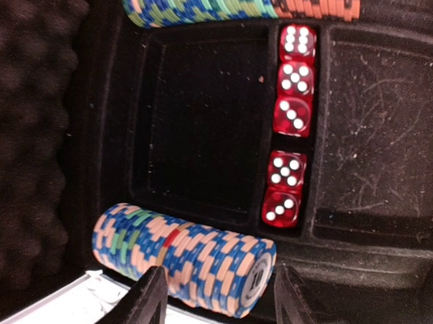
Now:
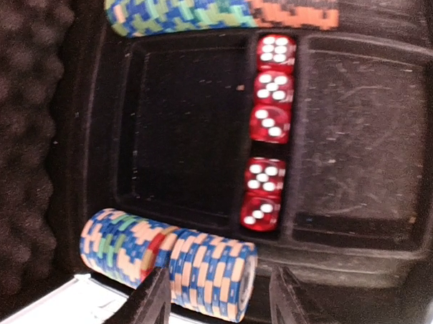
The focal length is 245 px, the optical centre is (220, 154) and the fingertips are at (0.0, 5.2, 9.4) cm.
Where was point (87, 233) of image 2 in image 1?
[100, 228]
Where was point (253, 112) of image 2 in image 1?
[275, 104]
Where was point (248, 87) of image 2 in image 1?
[270, 79]
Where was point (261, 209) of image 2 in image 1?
[283, 205]
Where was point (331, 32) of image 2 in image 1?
[353, 23]
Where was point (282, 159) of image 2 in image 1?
[305, 153]
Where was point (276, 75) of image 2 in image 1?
[299, 66]
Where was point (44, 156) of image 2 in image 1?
[57, 149]
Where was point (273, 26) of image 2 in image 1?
[295, 16]
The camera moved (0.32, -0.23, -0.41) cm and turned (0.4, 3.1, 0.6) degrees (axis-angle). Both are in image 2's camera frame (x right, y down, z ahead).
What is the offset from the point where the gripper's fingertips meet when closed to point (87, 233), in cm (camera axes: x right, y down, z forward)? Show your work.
In image 1: (100, 228)
Lens distortion: too large to triangulate
Depth by eye ≈ 11.2 cm
Right of the camera ≈ -7.0 cm
Down from the camera ≈ 4.2 cm
Offset = (right, down, depth) - fingertips = (-7.0, 4.2, 11.2) - (0.0, 5.2, 9.4) = (-7.0, -1.0, 1.8) cm
Between the fingers? no
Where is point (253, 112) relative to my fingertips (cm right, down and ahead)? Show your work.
In image 1: (275, 104)
Lens distortion: small
With the camera's turn undone = (275, 104) rotated by (-0.4, -3.1, -0.6) degrees = (261, 106)
Parallax in x = 261 - 253 = 8 px, too small to triangulate
Depth by eye ≈ 10.7 cm
Right of the camera = (x - centre x) · depth / focal length = (253 - 220) · 10.7 / 245 = 1.4 cm
Down from the camera = (y - centre y) · depth / focal length = (112 - 154) · 10.7 / 245 = -1.8 cm
Offset = (right, down, depth) - fingertips = (1.4, -1.8, 10.7) - (0.0, 5.2, 9.4) = (1.4, -7.0, 1.3) cm
Between the fingers? no
